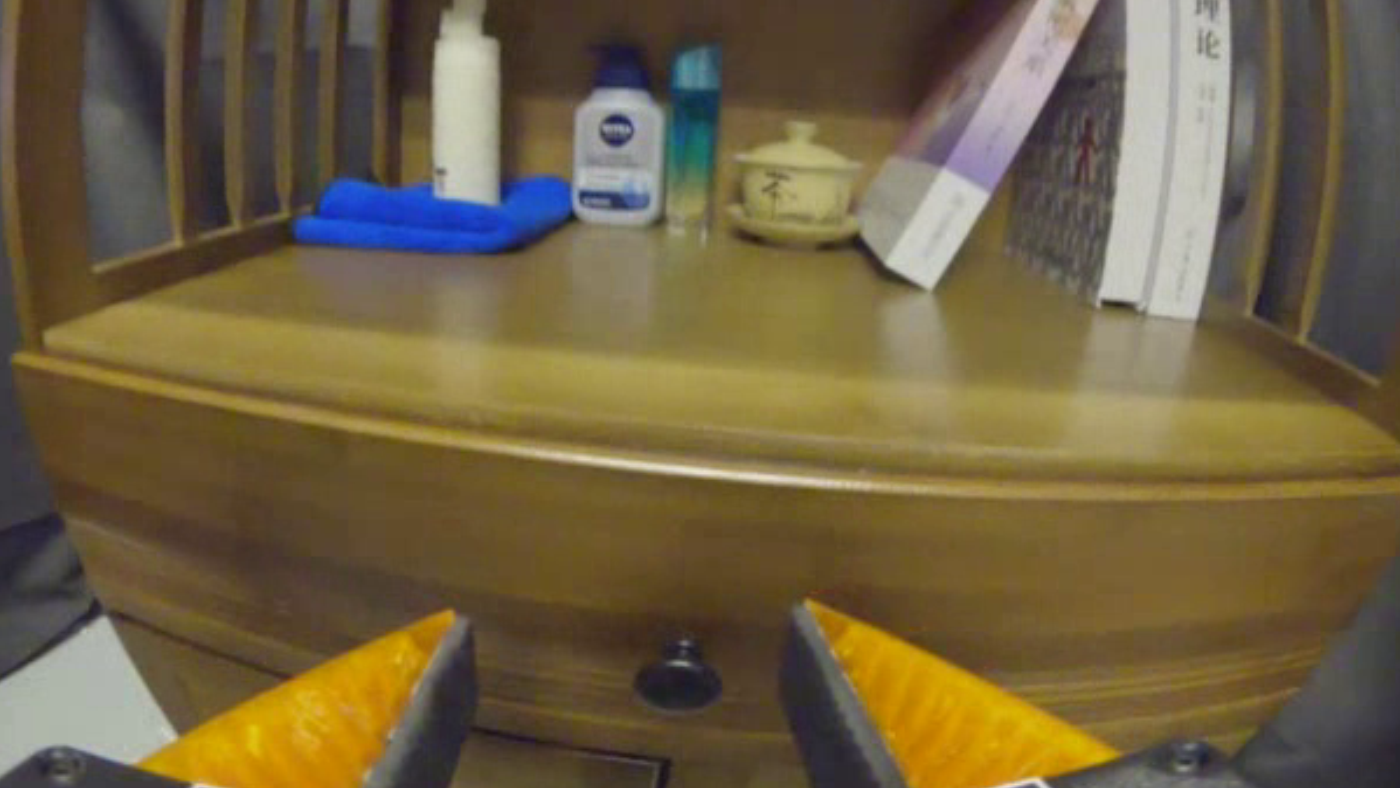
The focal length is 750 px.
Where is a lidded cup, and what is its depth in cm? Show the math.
Location: (795, 185)
Edges: (737, 178), (856, 188)
Apparent size = sqrt((856 - 737)**2 + (188 - 178)**2) = 119 px
Actual size ~ 7.2 cm
Depth = focal length * actual size / apparent size = 750 * 7.2 / 119 = 45.4 cm
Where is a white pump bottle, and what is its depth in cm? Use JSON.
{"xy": [468, 85], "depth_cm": 44.9}
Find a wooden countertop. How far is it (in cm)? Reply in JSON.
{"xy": [725, 372], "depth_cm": 23.8}
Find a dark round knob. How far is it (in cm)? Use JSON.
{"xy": [674, 676], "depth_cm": 19.0}
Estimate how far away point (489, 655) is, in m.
0.216
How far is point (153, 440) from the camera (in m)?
0.217
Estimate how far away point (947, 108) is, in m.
0.387
